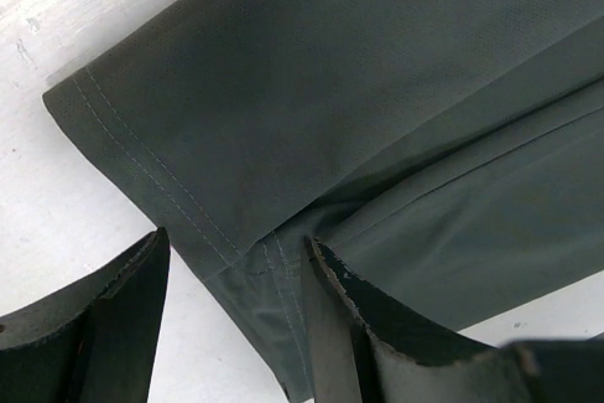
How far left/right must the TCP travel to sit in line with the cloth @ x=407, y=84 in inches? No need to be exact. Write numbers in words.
Right: three inches.
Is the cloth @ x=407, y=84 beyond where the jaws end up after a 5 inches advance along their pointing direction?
No.
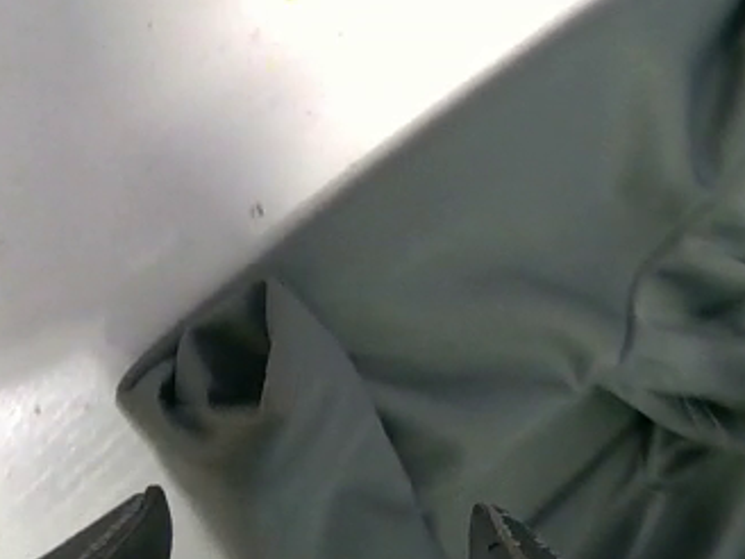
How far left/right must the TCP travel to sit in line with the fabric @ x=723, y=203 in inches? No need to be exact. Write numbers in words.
Right: four inches.
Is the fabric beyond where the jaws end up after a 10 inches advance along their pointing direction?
No.
